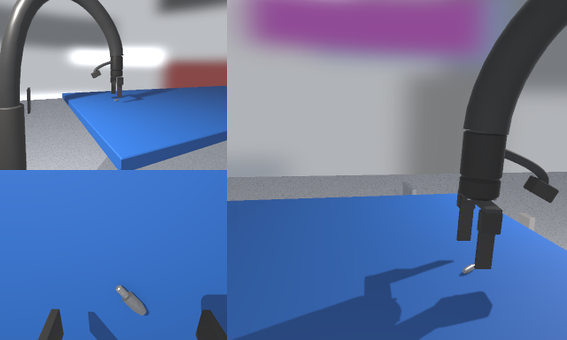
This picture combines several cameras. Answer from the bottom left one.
What's the depth to the plug @ (131, 300) (mm)? Return JSON.
=> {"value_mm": 139}
What's the z-distance of the spot at (167, 291) from the camera (mm)? Return JSON.
=> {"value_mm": 145}
Is the camera more than 90 mm away from the spot at (159, 290)? Return JSON.
=> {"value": true}
What's the z-distance of the spot at (125, 276) from the camera (mm)? Return JSON.
=> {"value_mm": 140}
How far does the spot at (167, 291) sit from the plug @ (131, 300) (mm)? Return JSON.
=> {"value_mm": 30}
Report the depth value at the spot at (14, 208). Answer in mm. Return JSON.
=> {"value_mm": 117}
